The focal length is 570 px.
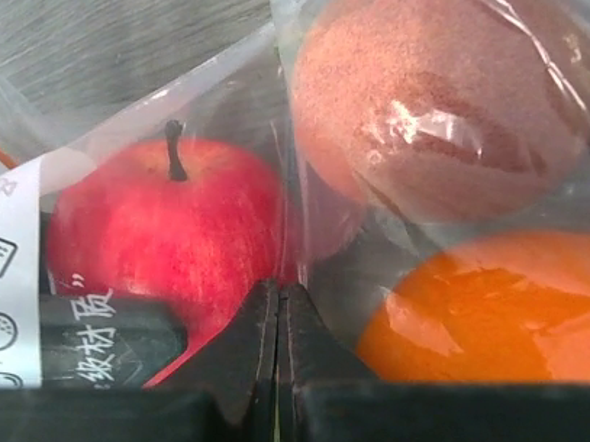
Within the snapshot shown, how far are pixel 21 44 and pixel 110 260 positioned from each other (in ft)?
0.71

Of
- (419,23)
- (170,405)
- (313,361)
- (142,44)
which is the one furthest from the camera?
(142,44)

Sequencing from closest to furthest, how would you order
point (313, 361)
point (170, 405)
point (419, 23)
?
point (170, 405)
point (313, 361)
point (419, 23)

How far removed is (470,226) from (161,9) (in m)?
0.16

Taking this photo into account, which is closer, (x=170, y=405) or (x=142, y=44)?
(x=170, y=405)

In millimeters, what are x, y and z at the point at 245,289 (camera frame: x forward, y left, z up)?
(143, 12, -17)

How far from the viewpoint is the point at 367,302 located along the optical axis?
18.0cm

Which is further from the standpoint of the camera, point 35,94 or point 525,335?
point 35,94

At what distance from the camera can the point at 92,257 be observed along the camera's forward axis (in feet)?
0.47

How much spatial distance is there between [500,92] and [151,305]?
0.300ft

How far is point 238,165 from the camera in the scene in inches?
6.36

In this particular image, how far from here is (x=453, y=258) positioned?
120mm

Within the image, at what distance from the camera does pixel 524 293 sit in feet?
0.36

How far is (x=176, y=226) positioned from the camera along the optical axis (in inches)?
5.66

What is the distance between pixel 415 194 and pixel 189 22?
0.457 ft

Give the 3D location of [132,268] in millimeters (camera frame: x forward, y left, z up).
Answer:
(141, 40, -12)

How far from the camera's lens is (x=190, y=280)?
5.50 inches

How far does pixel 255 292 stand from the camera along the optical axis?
132mm

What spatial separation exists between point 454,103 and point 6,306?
108 mm

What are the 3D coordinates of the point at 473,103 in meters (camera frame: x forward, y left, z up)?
(0.109, -0.034, 0.022)

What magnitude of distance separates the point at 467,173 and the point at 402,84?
2.2cm

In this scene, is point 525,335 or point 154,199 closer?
point 525,335

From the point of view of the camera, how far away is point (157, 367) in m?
0.14
